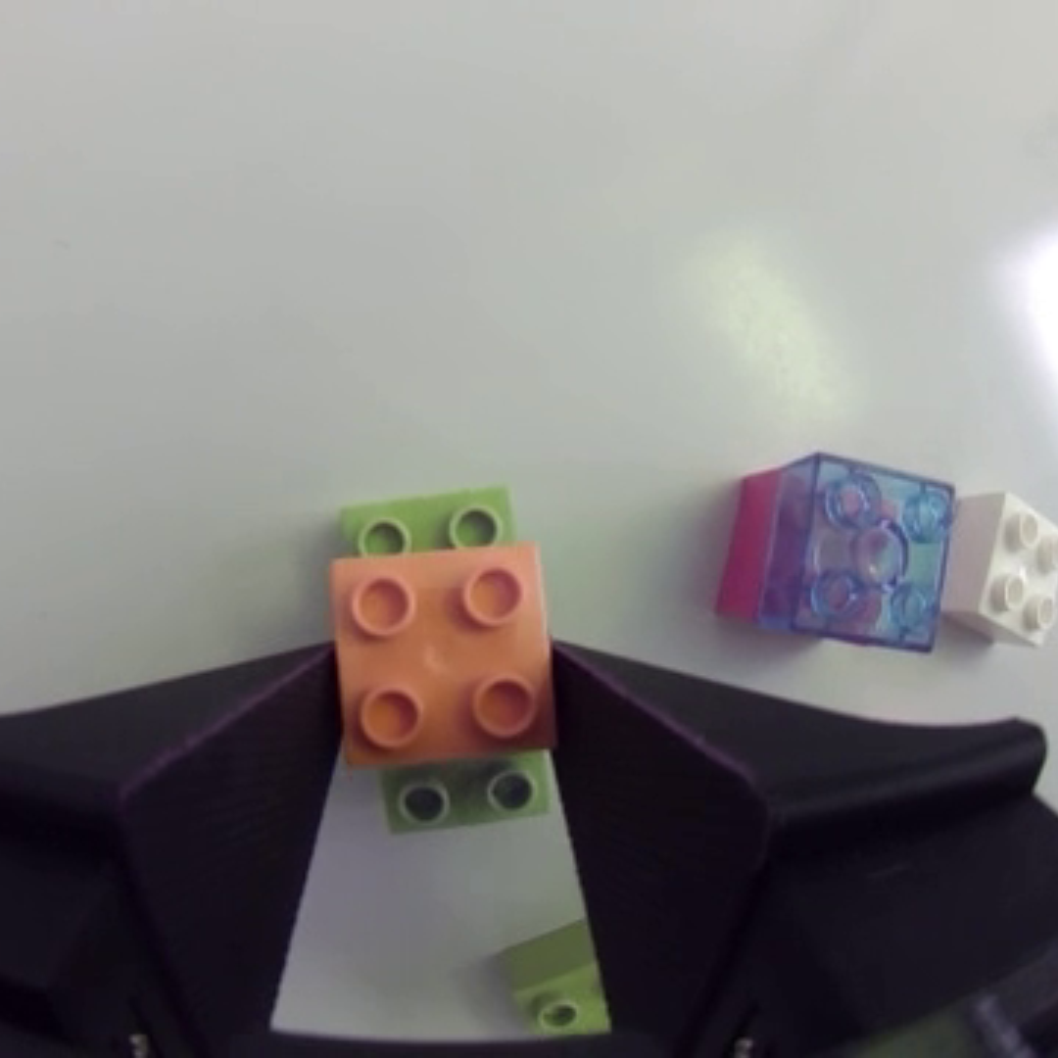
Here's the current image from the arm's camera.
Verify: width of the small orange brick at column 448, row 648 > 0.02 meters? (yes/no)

Yes.

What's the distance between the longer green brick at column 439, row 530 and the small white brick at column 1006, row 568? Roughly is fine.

~0.14 meters.

